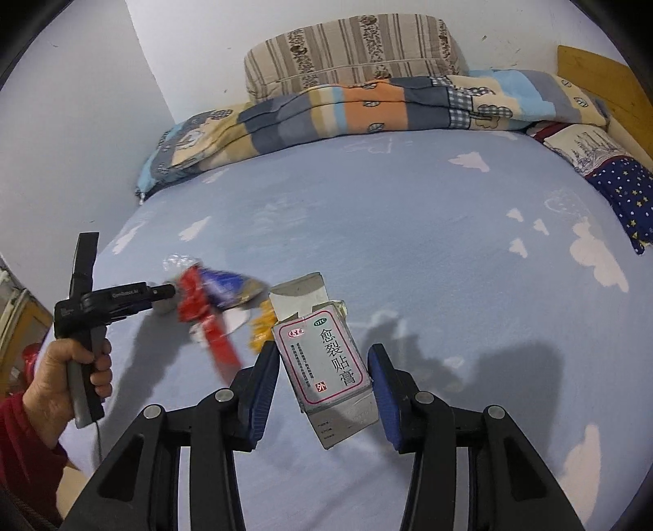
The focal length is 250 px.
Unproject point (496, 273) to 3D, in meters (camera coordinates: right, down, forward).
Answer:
(0.187, -0.009, 0.219)

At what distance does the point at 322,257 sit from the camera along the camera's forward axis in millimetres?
303

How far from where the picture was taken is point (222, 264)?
1.145 feet

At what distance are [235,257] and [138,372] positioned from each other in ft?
0.721

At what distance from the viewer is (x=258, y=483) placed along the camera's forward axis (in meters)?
0.147

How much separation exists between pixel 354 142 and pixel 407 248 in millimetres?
423

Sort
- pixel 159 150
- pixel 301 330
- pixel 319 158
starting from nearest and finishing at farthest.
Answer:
pixel 301 330, pixel 319 158, pixel 159 150

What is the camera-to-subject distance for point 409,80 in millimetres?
485

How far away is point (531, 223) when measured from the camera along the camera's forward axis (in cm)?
24.8

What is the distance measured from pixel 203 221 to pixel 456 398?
0.523 metres

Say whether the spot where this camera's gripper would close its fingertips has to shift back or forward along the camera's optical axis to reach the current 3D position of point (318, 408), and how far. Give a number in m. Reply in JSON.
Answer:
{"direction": "back", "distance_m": 0.032}

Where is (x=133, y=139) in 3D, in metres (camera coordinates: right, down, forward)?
(-0.842, -0.631, 0.743)

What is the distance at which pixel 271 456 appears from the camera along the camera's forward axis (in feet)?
0.536

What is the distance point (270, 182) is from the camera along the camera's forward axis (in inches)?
20.13

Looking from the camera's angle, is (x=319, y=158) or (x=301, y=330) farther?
(x=319, y=158)

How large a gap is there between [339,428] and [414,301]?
15.6cm

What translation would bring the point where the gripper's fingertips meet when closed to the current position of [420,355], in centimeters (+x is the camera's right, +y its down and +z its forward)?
(8.1, 2.5, 6.1)

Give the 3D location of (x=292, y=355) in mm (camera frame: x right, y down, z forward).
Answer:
(-13, 34, 111)

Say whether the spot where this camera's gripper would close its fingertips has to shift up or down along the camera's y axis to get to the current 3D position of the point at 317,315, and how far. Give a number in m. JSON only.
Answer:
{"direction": "up", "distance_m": 0.019}

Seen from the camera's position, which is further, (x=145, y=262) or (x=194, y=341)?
(x=145, y=262)

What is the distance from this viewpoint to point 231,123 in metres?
0.650

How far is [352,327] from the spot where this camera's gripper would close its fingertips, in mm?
101

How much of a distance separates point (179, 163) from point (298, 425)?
0.881 meters

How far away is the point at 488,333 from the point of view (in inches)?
7.15

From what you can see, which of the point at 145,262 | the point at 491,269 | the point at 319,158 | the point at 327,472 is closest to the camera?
the point at 327,472

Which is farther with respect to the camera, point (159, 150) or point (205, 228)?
point (159, 150)

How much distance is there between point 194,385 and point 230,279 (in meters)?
0.124
